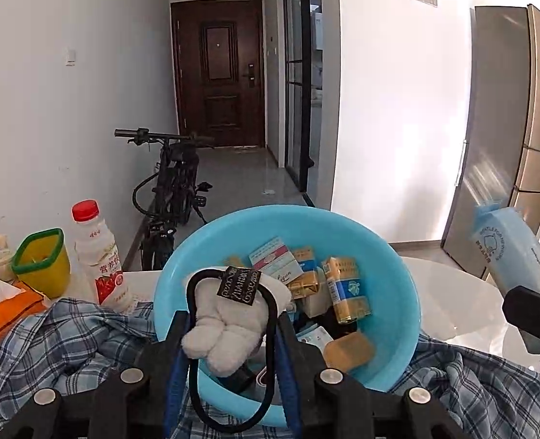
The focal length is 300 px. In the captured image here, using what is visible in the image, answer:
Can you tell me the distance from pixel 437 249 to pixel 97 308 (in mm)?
2210

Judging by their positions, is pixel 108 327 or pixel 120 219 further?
pixel 120 219

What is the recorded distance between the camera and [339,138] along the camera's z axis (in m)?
1.55

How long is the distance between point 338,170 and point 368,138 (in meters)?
0.26

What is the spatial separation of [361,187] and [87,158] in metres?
1.49

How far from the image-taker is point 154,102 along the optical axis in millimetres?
2549

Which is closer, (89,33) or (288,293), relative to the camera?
(288,293)

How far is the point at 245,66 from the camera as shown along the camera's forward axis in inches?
144.26

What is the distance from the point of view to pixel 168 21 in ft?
9.95

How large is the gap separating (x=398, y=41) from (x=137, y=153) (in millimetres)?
1898

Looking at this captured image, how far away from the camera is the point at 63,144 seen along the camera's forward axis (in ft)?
3.17

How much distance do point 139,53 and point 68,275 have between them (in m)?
2.18

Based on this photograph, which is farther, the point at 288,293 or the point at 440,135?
the point at 440,135

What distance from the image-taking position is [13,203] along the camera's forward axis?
653 millimetres

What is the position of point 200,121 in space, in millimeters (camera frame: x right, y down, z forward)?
(-940, -1392, 3941)

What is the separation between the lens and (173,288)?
0.32m

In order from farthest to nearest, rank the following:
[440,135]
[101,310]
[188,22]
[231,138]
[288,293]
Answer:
[231,138]
[188,22]
[440,135]
[101,310]
[288,293]

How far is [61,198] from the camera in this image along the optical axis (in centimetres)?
95.8

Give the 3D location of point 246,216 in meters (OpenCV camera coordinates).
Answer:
(-0.033, -0.004, 0.425)

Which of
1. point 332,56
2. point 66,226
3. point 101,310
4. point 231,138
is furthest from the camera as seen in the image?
point 231,138

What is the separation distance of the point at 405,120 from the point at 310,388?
177.8cm

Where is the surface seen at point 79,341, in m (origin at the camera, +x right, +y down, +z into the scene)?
(-0.229, 0.147, 0.285)

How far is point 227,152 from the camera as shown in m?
4.06
